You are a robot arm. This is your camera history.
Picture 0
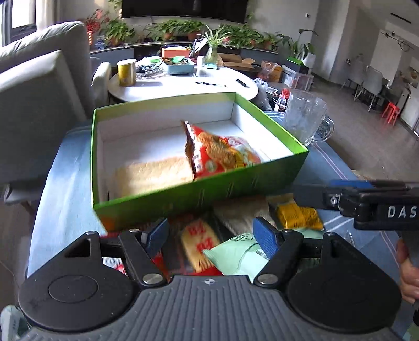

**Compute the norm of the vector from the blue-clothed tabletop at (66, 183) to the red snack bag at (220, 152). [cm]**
23.6 cm

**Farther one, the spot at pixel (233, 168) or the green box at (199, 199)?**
The spot at pixel (233, 168)

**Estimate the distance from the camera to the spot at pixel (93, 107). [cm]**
55.2 cm

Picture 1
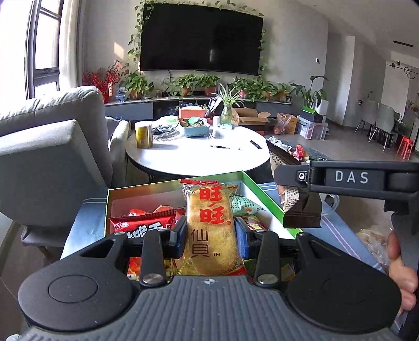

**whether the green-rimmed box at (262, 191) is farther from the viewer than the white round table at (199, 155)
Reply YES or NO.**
NO

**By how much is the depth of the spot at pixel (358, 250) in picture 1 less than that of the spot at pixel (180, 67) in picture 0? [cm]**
59.2 cm

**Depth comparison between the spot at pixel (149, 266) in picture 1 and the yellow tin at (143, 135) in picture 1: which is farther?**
The yellow tin at (143, 135) in picture 1

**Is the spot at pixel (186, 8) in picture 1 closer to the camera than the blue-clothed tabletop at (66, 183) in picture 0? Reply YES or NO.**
NO

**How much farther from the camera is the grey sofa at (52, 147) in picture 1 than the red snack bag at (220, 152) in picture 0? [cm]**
8.0 cm

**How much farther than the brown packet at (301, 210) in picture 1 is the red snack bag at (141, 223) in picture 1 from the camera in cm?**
8.8 cm

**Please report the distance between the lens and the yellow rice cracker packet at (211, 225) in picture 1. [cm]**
13.2 cm

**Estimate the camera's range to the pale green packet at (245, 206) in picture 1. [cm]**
32.2 cm

